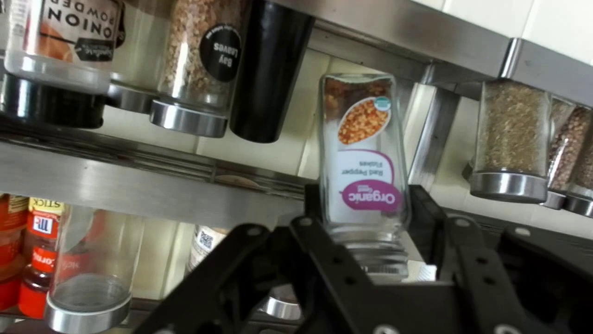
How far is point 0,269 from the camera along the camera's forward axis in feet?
0.703

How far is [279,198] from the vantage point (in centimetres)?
19.3

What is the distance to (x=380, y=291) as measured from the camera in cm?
8.1

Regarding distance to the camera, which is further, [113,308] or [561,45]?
[561,45]

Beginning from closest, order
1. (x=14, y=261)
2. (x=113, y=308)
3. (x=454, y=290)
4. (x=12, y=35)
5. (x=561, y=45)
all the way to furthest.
1. (x=454, y=290)
2. (x=12, y=35)
3. (x=113, y=308)
4. (x=14, y=261)
5. (x=561, y=45)

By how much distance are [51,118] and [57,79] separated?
0.020m

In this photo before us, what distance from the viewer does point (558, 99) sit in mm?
226

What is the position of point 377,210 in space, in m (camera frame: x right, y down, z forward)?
(0.034, 0.019, 0.149)

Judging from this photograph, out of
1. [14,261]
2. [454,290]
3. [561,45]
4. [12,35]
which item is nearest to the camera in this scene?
[454,290]

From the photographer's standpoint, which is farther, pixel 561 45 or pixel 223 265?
pixel 561 45

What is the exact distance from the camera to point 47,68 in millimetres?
161

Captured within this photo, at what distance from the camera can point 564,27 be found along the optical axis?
0.301 meters

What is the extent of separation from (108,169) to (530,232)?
185mm

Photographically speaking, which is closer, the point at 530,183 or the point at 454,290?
the point at 454,290

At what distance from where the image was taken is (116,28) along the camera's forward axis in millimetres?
179

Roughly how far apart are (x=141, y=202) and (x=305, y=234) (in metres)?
0.105

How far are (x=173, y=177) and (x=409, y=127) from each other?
20.2 cm

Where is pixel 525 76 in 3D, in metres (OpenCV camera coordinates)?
(0.140, -0.057, 0.210)

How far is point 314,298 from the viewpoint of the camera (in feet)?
0.323

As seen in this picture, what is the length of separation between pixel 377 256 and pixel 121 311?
15.7 cm

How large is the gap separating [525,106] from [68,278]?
11.41 inches

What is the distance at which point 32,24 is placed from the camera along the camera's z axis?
0.511ft

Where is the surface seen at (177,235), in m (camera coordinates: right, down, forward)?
(-0.096, 0.054, 0.270)
